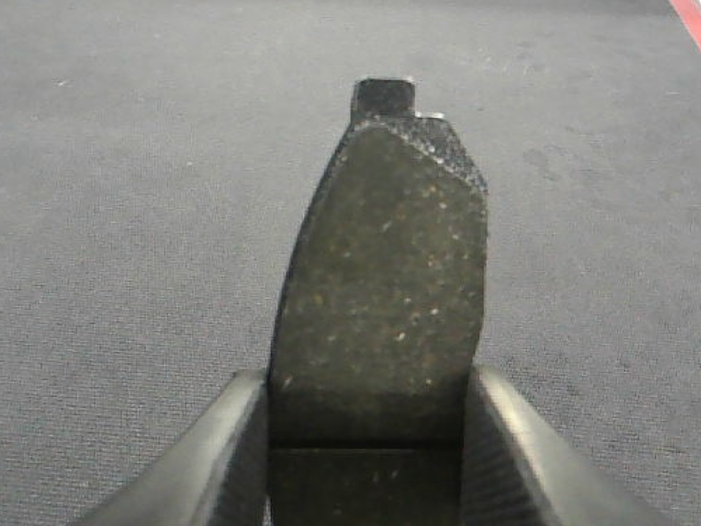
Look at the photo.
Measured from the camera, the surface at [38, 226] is 18.8 inches away.
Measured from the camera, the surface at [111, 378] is 15.1 inches away.
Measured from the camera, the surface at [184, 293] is 17.0 inches away.
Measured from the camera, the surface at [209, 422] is 4.1 inches away.
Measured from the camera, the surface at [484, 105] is 23.9 inches away.
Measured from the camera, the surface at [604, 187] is 20.3 inches away.
